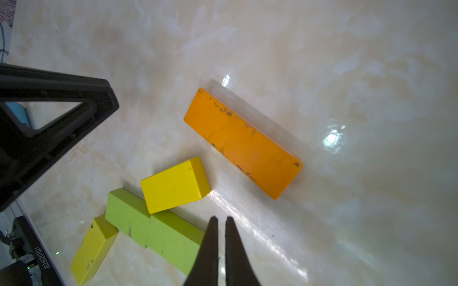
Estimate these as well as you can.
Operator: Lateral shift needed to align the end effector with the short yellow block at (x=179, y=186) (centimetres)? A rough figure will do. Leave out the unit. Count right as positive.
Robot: -4
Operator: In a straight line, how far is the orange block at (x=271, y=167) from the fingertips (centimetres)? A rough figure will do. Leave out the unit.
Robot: 5
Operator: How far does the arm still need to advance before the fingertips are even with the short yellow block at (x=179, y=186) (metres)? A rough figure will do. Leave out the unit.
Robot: 0.04
